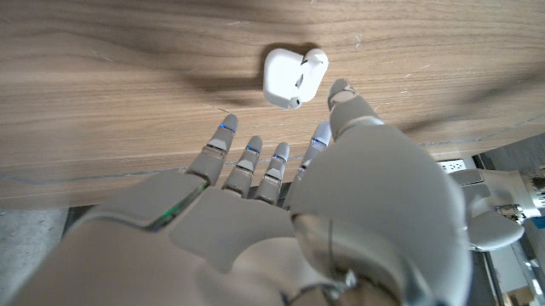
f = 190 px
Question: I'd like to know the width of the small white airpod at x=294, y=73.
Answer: Around 5.3 cm across.

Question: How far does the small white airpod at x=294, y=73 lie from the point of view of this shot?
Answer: Roughly 16.6 cm.

